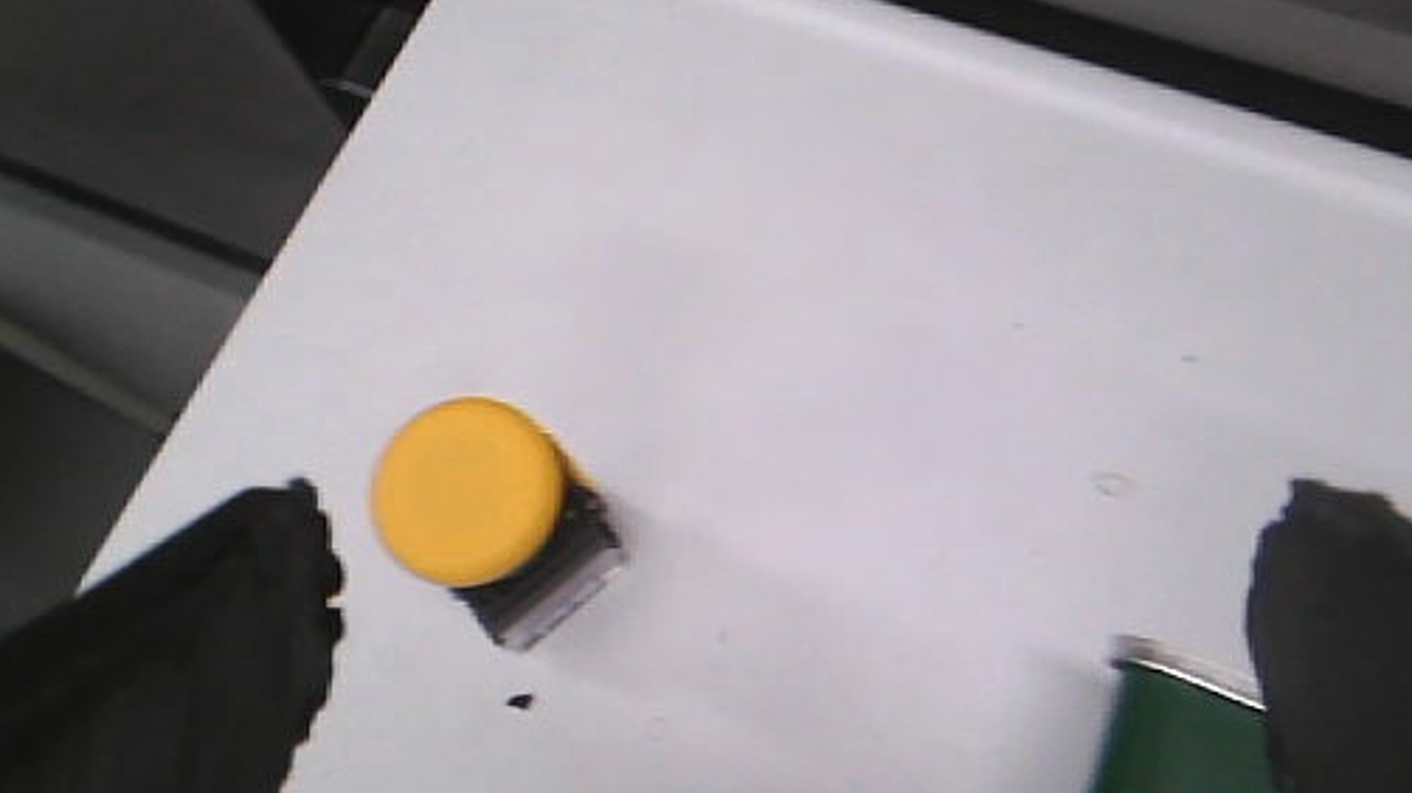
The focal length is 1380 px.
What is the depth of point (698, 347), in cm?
36.5
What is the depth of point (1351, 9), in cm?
33.5
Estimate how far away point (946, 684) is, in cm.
32.4
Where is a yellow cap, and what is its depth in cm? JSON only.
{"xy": [471, 479], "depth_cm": 27.4}
